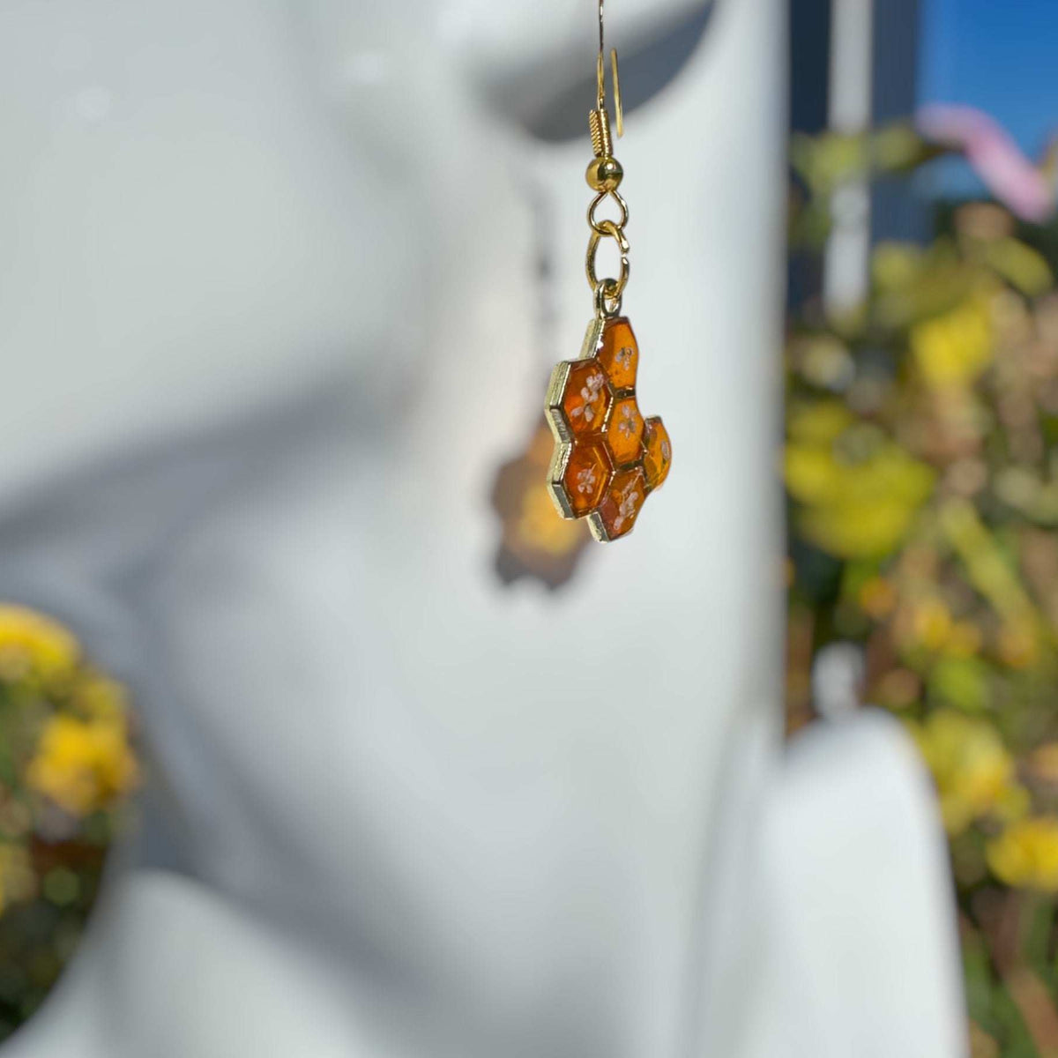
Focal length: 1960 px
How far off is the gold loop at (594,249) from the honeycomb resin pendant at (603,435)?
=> 0.8 in.
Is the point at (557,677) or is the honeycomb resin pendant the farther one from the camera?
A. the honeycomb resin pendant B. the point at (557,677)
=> B.
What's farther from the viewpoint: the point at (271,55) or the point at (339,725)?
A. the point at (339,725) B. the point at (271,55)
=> A.
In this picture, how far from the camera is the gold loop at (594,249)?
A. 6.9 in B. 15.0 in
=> A.
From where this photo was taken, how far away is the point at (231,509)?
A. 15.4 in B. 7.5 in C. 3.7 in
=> B.
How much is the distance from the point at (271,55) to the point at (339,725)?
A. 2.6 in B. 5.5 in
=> A.
